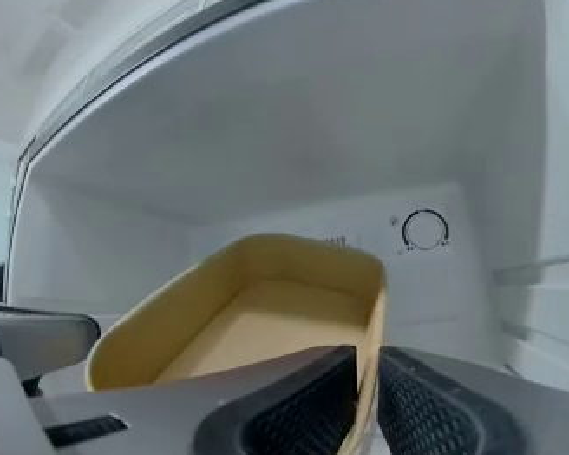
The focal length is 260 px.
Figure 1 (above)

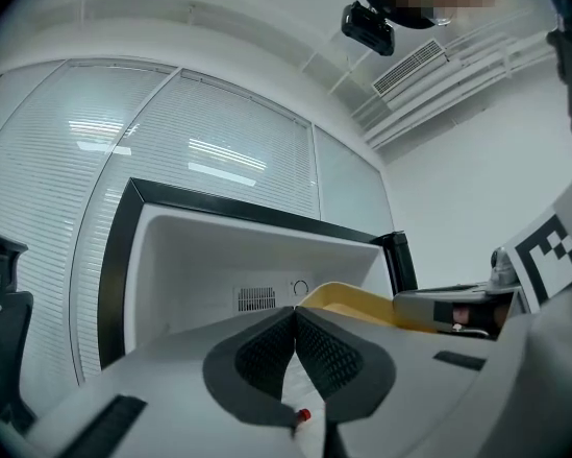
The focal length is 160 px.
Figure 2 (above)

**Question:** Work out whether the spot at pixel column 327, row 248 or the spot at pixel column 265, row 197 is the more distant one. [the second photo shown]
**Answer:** The spot at pixel column 265, row 197

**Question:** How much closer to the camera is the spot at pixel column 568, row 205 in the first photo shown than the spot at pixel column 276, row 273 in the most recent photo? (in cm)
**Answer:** 31.2 centimetres

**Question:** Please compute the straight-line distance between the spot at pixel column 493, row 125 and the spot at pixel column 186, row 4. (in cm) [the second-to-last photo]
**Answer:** 159.9 centimetres

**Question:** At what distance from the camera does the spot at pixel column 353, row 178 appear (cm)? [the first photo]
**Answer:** 22.6 centimetres

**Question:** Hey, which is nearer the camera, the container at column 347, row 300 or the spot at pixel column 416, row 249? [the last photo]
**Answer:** The container at column 347, row 300

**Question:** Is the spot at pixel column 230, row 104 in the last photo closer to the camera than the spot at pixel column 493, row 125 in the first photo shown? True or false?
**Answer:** False

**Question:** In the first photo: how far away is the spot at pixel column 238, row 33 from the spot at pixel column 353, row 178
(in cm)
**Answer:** 15.4 centimetres

